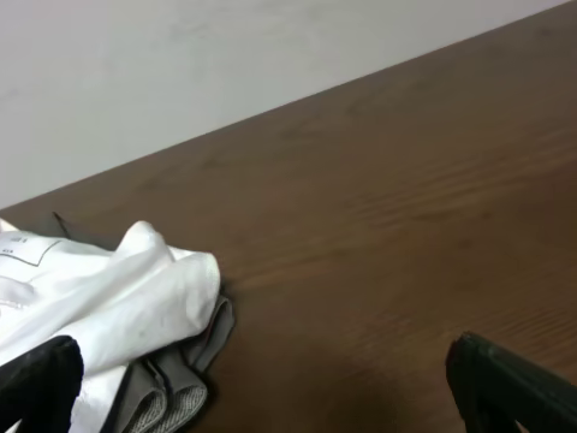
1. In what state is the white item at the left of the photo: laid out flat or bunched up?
The white item is bunched up.
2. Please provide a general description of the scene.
A brown surface fills most of the view, with a plain pale area along the top. White and dark grey fabric lies at the left, and two black gripper fingers appear at the lower edges.
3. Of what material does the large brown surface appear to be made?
Wood, or a wood-look finish
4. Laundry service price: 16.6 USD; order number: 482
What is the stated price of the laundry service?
16.6 USD
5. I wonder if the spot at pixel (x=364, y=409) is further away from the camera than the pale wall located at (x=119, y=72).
Nope.
